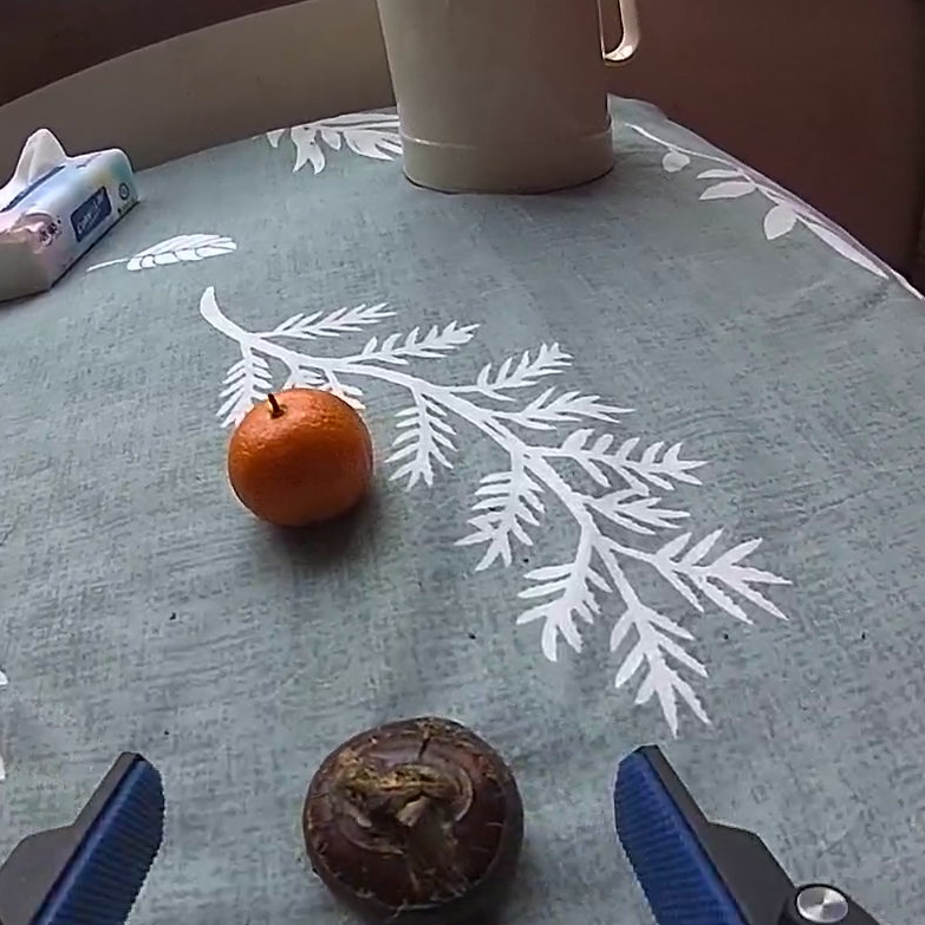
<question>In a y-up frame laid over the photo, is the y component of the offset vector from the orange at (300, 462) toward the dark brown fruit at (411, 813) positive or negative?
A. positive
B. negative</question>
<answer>B</answer>
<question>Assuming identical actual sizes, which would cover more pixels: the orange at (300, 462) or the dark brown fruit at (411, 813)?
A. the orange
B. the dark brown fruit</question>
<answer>B</answer>
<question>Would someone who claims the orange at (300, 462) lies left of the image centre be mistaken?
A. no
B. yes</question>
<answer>A</answer>
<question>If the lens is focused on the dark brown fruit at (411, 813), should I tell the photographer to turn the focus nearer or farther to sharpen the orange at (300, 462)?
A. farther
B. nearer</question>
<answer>A</answer>
